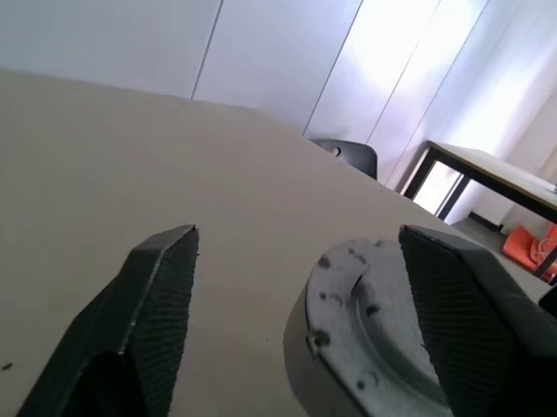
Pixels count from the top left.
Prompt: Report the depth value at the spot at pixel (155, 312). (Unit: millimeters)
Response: 69

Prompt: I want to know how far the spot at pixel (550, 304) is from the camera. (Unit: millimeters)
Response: 225

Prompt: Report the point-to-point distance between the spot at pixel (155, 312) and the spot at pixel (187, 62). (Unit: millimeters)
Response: 647

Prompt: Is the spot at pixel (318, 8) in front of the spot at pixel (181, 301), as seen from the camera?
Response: No

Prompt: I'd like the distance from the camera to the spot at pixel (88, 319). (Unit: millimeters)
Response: 62

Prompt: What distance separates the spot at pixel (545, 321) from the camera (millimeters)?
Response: 63

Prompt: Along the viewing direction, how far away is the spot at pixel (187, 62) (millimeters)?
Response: 642

